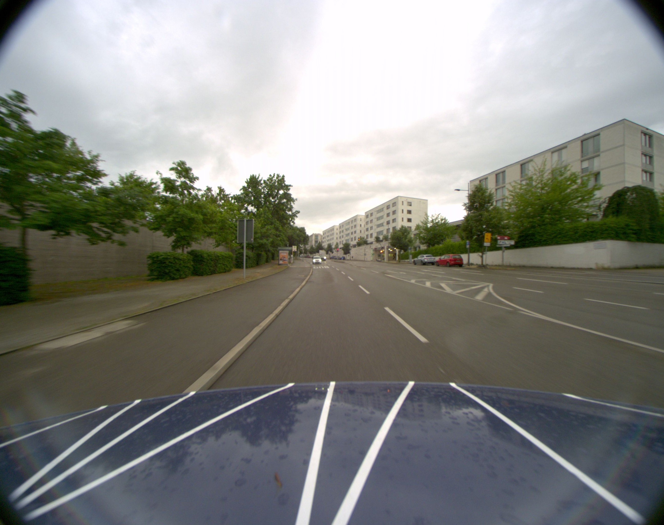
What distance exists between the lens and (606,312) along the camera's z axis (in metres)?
6.54

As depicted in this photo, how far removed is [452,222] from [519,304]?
5110 centimetres

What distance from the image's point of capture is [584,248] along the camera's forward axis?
19.9 meters

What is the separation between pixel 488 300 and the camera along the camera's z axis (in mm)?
8642

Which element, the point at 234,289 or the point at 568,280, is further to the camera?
the point at 568,280

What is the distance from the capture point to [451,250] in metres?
39.7

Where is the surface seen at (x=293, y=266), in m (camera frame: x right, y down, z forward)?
(-5.76, 0.23, 33.45)

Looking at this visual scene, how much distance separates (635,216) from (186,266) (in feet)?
113

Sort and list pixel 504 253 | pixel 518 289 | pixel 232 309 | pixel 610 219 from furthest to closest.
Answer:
pixel 504 253
pixel 610 219
pixel 518 289
pixel 232 309

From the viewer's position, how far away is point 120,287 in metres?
11.3

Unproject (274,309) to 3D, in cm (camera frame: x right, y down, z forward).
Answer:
(-195, 148, 772)

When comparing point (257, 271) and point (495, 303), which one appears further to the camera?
point (257, 271)

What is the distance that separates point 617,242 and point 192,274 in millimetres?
32678

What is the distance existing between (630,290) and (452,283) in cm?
695

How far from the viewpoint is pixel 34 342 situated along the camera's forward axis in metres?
4.32

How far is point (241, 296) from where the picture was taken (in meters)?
9.86

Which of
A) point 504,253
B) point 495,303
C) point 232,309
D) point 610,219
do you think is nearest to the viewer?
point 232,309

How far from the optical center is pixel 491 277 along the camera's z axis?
16271mm

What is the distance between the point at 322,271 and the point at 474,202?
1816 cm

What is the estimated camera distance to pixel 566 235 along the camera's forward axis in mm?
21586

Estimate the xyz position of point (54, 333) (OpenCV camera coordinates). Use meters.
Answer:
(-5.79, 1.41, 4.84)

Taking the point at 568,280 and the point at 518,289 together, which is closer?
the point at 518,289

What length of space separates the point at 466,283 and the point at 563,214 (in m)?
18.5
